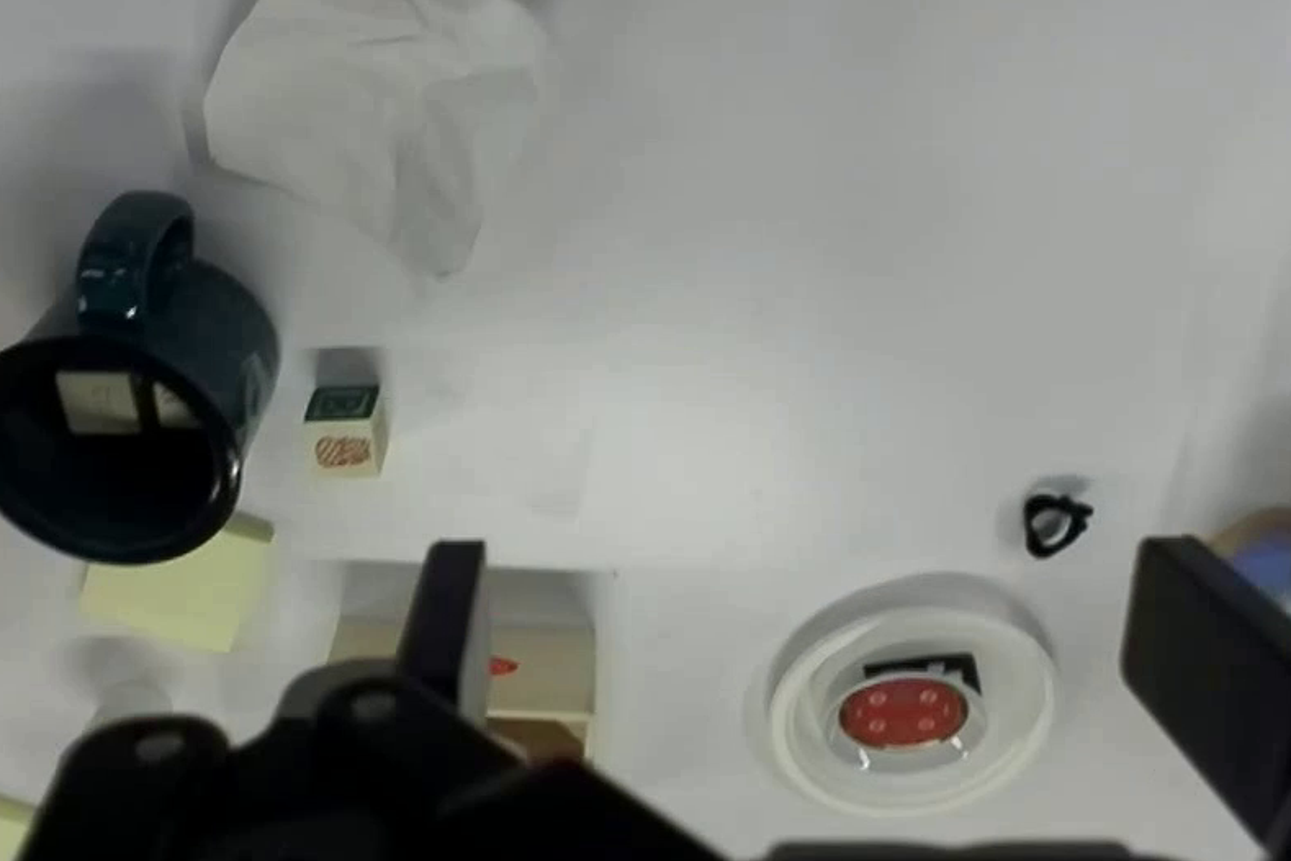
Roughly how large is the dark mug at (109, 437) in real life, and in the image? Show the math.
Actual span ~ 12.9 cm
Edges: (33, 534), (234, 280)
Span in pixels = sqrt((234 - 33)**2 + (534 - 280)**2) = 324 px
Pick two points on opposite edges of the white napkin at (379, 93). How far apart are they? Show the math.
Actual span ~ 11.4 cm
Edges: (242, 24), (514, 162)
Span in pixels = sqrt((514 - 242)**2 + (162 - 24)**2) = 305 px
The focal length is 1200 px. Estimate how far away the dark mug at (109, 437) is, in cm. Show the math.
Depth = focal length * actual span / span in pixels = 1200 * 12.9 / 324 = 47.8 cm
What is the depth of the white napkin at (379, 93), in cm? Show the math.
Depth = focal length * actual span / span in pixels = 1200 * 11.4 / 305 = 44.9 cm
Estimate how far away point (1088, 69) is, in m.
0.468
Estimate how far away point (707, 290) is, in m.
0.519
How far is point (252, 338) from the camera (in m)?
0.504
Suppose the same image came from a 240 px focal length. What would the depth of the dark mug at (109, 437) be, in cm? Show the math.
Depth = focal length * actual span / span in pixels = 240 * 12.9 / 324 = 9.6 cm
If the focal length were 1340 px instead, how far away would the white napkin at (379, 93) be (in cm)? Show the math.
Depth = focal length * actual span / span in pixels = 1340 * 11.4 / 305 = 50.1 cm
